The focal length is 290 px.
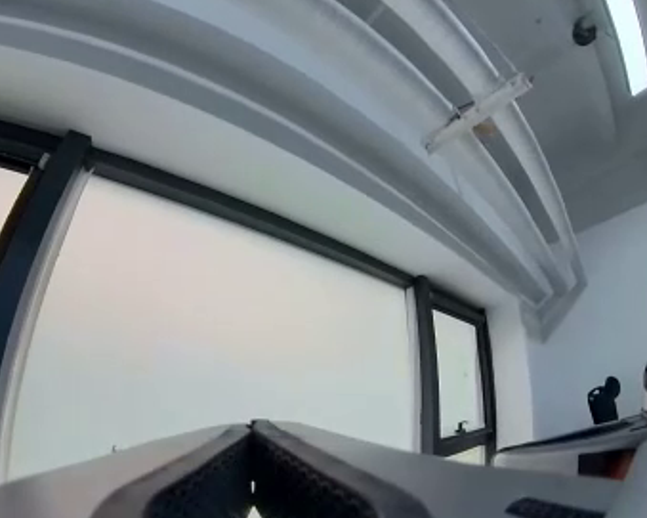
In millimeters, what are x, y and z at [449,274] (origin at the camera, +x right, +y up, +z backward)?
(683, -75, -1571)

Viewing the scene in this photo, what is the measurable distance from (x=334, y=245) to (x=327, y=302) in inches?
9.72

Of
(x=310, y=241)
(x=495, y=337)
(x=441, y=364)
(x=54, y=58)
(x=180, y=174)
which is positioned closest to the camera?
(x=54, y=58)

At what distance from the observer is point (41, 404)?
1.356 feet

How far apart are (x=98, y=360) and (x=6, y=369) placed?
0.227 metres

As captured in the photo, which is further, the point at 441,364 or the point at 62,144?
the point at 441,364

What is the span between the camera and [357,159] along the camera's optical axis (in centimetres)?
109.6

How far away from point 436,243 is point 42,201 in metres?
1.417

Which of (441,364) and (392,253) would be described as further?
(441,364)

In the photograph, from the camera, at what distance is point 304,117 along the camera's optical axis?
95.5 centimetres

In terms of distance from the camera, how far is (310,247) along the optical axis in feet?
3.933

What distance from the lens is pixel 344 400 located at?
105.8cm

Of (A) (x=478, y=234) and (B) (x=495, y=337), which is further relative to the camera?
(B) (x=495, y=337)

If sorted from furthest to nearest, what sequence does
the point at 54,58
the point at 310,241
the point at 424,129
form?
the point at 310,241 → the point at 424,129 → the point at 54,58

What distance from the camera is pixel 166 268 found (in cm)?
77.6

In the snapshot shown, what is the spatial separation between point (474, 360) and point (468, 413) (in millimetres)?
375

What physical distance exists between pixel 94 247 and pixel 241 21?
2.470 feet

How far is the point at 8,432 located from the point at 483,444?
7.799ft

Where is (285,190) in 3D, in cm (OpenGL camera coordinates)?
(-12.3, 23.3, -96.3)

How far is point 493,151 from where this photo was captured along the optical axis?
1.139 m

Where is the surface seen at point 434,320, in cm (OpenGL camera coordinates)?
(63.6, -33.5, -163.6)

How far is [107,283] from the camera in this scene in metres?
0.636

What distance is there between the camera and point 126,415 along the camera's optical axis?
1.798ft
